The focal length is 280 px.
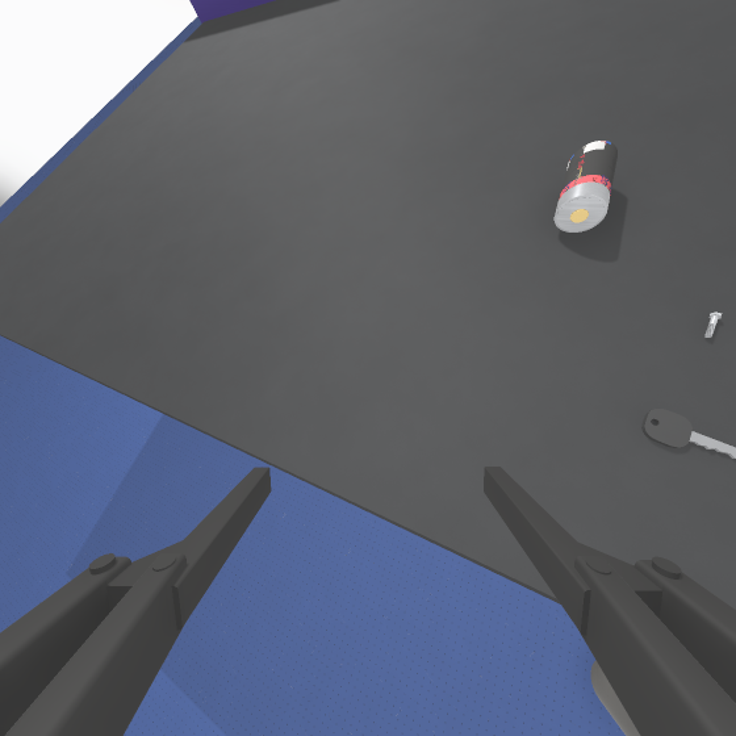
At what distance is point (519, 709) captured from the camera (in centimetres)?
56.2

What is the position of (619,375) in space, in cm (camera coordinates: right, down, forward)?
(16.3, 0.5, 17.8)

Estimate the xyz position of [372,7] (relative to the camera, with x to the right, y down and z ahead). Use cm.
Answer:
(0.9, -68.6, 52.3)

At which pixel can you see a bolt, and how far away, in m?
[713, 323], 0.173 m

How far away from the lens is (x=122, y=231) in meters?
0.42

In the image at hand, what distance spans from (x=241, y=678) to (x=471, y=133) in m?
1.20

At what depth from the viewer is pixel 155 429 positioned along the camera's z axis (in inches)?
42.54

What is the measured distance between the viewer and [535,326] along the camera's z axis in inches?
8.04

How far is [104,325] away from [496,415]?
44.7 cm

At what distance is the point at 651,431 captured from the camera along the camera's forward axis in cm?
16.0

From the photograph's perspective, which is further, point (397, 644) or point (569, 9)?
point (397, 644)

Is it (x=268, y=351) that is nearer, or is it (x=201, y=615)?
(x=268, y=351)

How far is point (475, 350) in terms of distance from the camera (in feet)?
0.69

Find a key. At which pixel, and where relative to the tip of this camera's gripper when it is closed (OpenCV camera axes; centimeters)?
(678,433), offset (17.3, -1.0, 4.0)

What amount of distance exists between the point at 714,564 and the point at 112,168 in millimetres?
910

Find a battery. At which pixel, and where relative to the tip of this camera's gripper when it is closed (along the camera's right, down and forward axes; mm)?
(586, 187), offset (157, -180, 85)

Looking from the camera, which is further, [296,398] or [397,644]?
[397,644]

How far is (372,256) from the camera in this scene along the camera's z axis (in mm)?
272

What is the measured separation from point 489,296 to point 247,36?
914 mm

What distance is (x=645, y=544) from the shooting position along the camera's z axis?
0.14 metres
